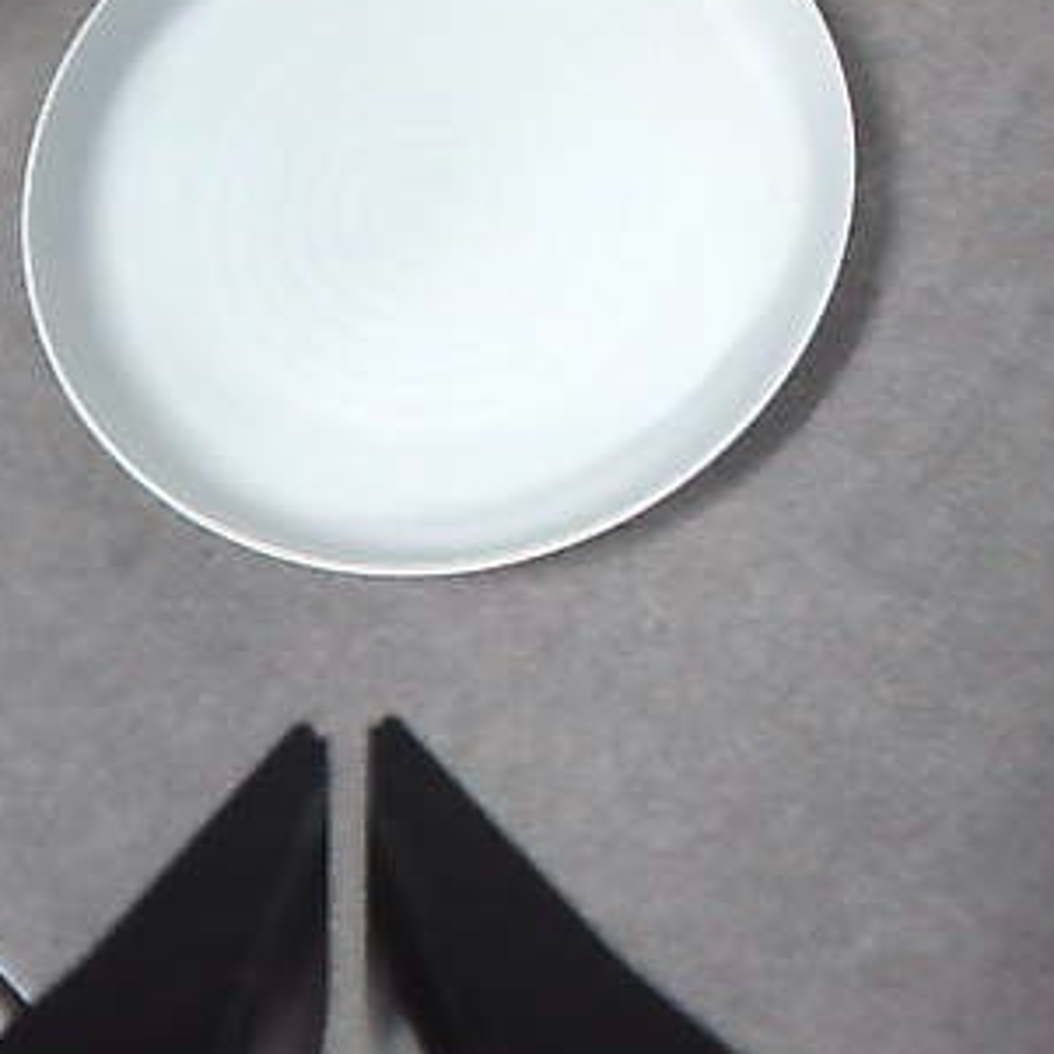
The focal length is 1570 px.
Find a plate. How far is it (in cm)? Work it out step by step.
Position in the image: (439, 187)
Edges: (26, 196), (849, 196)
Apparent span = 849 − 26 = 823 px
Real span ≈ 18.4 cm
Depth = focal length × real span / apparent span = 1570 × 18.4 / 823 = 35.1 cm
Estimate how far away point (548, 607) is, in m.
0.33
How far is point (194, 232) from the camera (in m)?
0.37
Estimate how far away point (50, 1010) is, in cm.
8.1
